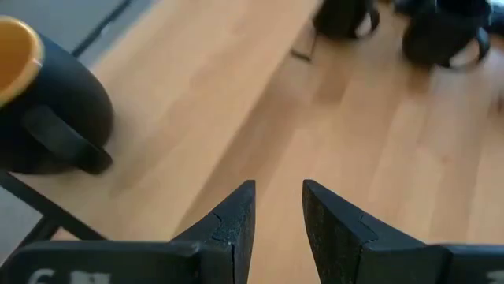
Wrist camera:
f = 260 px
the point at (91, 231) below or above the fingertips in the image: Below.
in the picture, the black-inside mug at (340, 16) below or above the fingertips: Above.
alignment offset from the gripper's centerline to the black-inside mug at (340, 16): 5.6 inches right / 4.5 inches up.
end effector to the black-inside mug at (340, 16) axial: 15.8 inches.
